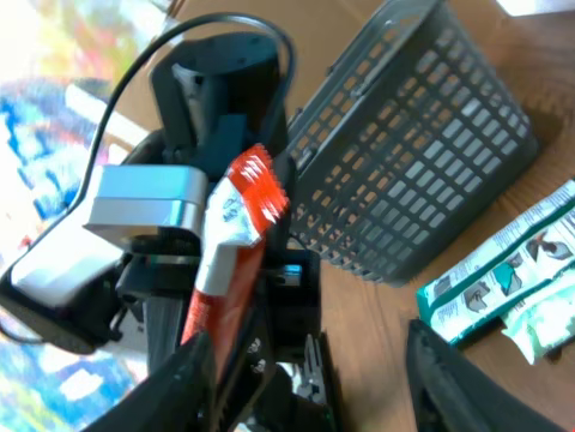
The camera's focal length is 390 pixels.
pointing at the thin red-and-white packet at (228, 275): required horizontal and vertical move
(in centimeters)

left 1.8 cm, then up 1.7 cm

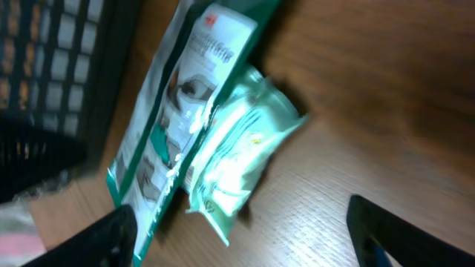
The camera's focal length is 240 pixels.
pointing at the packet at (257, 118): required horizontal and vertical move
(in centimeters)

right 1.4 cm, then up 1.4 cm

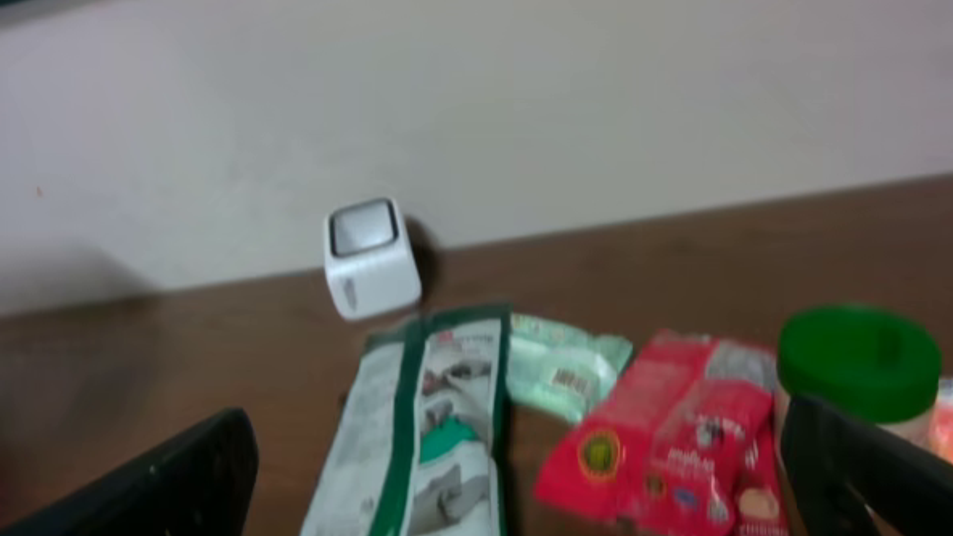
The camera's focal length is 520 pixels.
pointing at the red sachet at (644, 465): required horizontal and vertical move
(in centimeters)

right 7.0 cm, then down 14.2 cm

